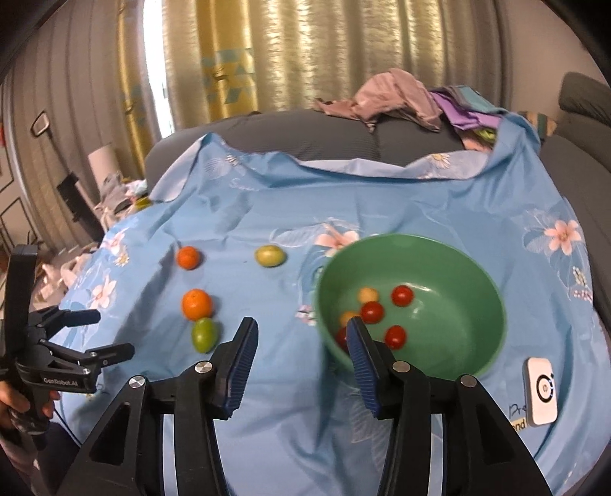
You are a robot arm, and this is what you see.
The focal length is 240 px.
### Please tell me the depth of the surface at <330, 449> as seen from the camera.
0.161 m.

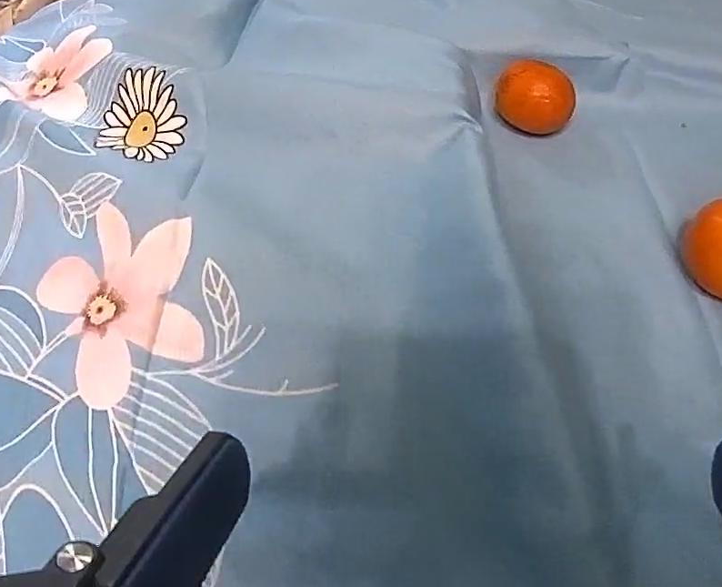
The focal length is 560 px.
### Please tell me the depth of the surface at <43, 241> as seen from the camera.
0.235 m.

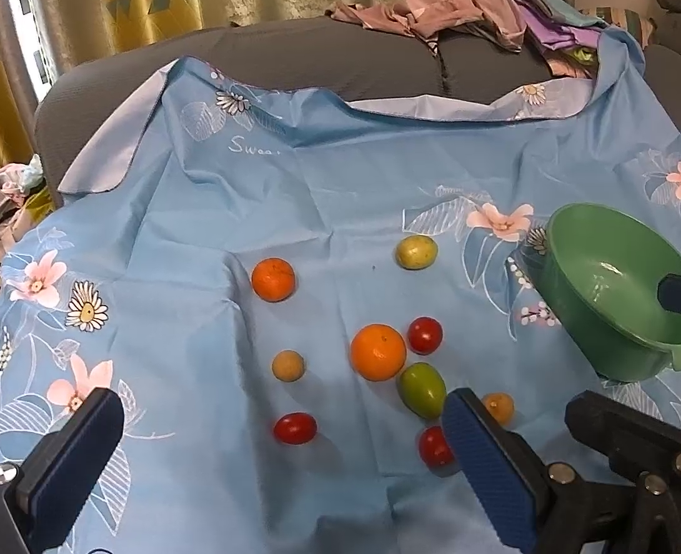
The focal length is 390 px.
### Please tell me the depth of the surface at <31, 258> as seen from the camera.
0.402 m.

